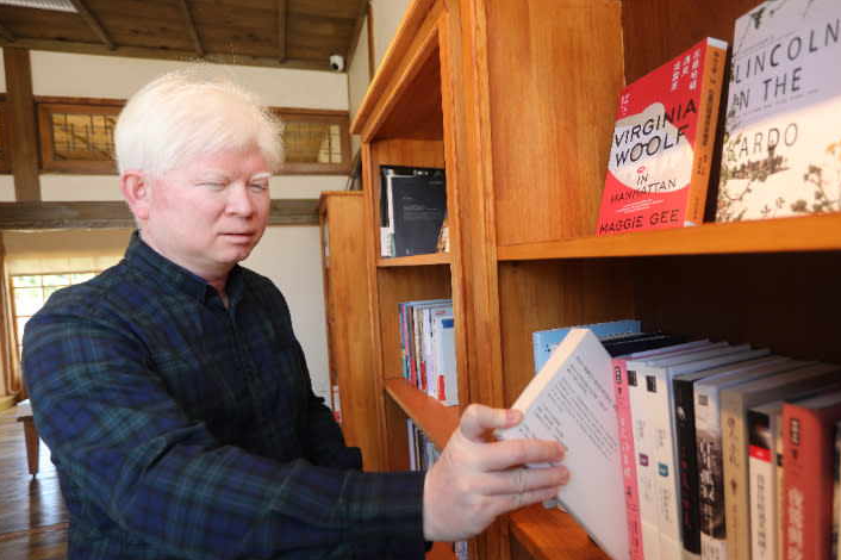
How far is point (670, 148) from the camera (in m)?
0.657
